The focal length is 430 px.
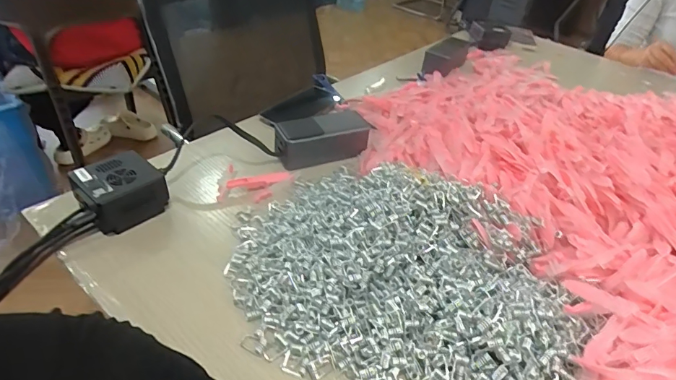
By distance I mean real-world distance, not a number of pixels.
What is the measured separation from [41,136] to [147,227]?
1.351m

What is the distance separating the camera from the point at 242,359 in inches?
14.30

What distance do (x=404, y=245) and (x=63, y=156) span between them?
154.7 centimetres

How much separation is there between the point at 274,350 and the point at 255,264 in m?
0.097

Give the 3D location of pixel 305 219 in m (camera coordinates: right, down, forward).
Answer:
(-0.036, 0.034, 0.478)

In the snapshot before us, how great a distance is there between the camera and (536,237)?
473 mm

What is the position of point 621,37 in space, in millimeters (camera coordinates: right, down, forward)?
(735, -394, 1104)

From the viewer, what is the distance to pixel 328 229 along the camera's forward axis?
0.456 metres

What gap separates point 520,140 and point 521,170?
5.8 centimetres

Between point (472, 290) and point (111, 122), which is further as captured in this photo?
point (111, 122)

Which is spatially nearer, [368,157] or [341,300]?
[341,300]

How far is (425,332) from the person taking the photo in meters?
0.378

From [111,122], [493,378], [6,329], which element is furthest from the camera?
[111,122]

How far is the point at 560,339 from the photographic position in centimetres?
36.7

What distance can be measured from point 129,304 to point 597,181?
53.8 cm

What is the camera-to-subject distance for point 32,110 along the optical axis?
1.343 m

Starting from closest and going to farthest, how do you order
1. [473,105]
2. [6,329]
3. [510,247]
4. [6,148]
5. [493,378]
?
[6,329], [493,378], [510,247], [473,105], [6,148]

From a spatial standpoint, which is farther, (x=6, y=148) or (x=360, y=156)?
(x=6, y=148)

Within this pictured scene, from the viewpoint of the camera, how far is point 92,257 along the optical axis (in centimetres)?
43.0

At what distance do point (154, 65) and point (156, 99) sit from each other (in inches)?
31.97

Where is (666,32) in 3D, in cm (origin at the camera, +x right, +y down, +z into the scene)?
(82.7, -39.6, 107.3)

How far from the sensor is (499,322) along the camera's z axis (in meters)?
0.370

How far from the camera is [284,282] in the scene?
41.3cm
